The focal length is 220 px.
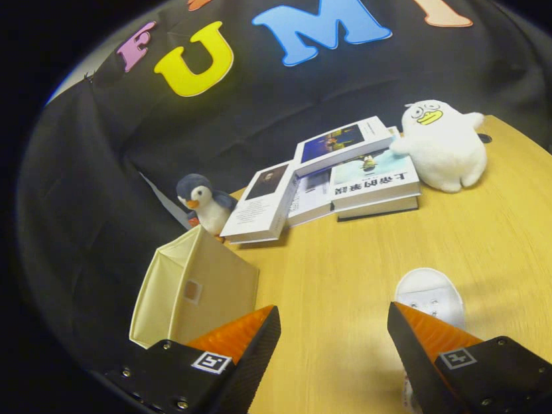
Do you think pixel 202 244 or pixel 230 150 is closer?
pixel 202 244

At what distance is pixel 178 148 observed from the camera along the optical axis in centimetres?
88.9

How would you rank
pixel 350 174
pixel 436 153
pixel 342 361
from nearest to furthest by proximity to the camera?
pixel 342 361 → pixel 436 153 → pixel 350 174

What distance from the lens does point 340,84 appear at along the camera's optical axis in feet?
1.924

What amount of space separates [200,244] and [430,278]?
0.351 metres

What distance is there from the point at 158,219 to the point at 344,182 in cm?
103.1

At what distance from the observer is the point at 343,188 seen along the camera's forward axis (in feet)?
1.277

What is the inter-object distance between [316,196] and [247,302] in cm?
30.1

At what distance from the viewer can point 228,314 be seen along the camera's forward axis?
327 millimetres

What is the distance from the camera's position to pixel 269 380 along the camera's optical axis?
0.255m

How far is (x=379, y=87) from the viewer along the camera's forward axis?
1.811 ft

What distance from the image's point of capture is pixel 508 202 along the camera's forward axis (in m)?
0.209

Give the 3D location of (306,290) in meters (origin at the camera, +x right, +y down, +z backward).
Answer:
(0.048, 0.168, -0.353)

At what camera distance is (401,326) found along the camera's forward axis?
0.311 feet

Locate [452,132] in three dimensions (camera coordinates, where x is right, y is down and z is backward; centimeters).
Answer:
(28.1, -15.7, -25.6)

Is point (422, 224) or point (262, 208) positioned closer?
point (422, 224)

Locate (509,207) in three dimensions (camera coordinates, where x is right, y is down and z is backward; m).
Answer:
(0.375, -0.010, -0.203)

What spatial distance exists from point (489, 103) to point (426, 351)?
0.904 m

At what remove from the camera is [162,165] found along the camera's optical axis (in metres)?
0.964

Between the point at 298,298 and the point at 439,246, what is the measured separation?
10.24 inches

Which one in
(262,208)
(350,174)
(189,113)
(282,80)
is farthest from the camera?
(189,113)

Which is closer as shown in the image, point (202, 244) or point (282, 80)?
point (202, 244)

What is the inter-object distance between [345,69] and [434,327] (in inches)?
29.75
